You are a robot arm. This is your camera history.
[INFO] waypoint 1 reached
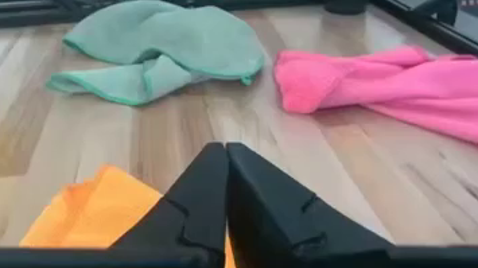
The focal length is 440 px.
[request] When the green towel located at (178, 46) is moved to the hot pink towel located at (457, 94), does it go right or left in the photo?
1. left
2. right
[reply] 2.
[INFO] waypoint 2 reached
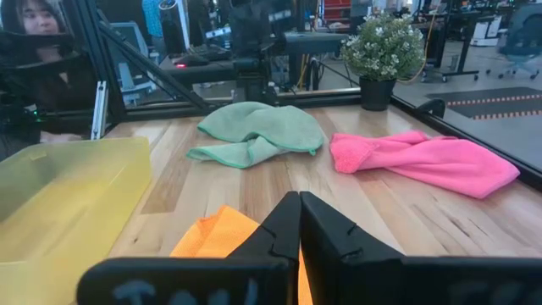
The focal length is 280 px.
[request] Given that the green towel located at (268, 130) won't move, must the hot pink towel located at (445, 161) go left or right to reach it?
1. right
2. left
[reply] 2.
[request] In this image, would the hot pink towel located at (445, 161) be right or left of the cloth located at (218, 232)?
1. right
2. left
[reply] 1.
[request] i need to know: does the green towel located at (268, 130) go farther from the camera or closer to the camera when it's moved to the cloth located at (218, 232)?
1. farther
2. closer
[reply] 2.
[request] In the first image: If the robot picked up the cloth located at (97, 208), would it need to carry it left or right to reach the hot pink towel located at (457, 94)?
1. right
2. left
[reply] 1.
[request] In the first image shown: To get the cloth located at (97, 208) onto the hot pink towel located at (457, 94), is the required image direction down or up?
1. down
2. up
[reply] 2.
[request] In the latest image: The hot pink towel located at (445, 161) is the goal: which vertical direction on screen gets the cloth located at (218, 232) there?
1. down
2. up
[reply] 2.
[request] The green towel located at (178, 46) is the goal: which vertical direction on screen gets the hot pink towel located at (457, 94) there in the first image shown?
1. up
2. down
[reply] 1.
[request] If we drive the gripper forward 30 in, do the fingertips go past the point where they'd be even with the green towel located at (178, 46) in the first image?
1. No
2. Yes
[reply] 2.
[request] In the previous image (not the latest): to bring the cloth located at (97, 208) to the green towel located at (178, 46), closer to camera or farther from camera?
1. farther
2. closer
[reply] 1.
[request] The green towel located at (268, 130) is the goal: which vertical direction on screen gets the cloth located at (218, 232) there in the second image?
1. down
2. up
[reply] 2.
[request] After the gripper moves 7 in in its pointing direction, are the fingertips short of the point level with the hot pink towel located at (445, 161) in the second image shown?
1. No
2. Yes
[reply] 2.
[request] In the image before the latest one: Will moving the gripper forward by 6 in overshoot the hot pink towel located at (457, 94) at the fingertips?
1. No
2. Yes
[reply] 1.
